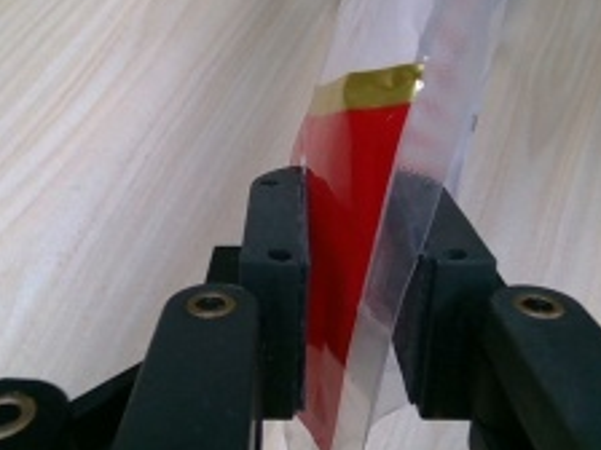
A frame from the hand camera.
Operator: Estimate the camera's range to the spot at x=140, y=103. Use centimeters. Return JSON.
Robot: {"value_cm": 26.2}
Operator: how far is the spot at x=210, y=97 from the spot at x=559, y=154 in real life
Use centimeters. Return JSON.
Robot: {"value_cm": 17.2}
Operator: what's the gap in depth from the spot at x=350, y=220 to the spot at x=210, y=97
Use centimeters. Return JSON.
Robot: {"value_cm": 17.7}
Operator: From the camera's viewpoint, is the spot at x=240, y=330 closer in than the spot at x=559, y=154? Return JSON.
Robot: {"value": true}
